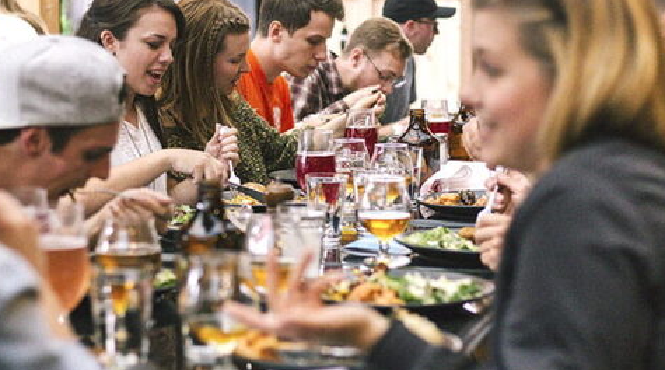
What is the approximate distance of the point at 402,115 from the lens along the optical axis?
7.70 metres

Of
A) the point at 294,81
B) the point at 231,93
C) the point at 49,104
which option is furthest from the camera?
the point at 294,81

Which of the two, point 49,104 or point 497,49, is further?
point 49,104

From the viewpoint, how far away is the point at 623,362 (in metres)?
1.54

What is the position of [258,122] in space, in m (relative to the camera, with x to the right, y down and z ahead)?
(-0.29, -0.24, 4.75)

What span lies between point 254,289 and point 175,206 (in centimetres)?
163

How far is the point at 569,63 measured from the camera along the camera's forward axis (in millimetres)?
1582

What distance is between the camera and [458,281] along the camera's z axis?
2.46 metres

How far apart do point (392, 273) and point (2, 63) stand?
88cm

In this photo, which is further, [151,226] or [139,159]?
[139,159]

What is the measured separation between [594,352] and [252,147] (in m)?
3.20

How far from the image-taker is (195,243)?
7.27 ft

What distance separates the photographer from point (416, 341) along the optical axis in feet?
5.46

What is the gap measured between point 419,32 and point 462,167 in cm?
384

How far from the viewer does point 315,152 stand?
11.6ft

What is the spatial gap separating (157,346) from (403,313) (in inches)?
16.7

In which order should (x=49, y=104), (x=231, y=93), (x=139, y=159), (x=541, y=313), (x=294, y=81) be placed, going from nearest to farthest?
(x=541, y=313) < (x=49, y=104) < (x=139, y=159) < (x=231, y=93) < (x=294, y=81)

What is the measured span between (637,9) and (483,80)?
0.22 meters

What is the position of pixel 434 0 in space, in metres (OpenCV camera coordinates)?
(0.72, -1.31, 8.72)

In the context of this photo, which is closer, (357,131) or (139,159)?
(139,159)

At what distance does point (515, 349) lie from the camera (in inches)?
60.9

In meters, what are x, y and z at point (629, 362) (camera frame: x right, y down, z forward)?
(0.37, 0.22, 1.55)

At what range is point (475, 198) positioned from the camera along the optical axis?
372cm
